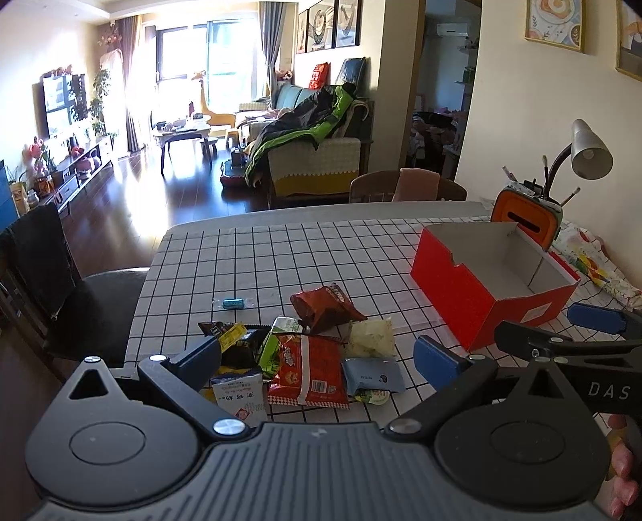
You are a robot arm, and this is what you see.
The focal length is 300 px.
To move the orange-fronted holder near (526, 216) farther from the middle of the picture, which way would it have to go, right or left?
right
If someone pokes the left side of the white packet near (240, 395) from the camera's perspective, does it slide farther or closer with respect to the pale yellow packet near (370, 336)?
closer
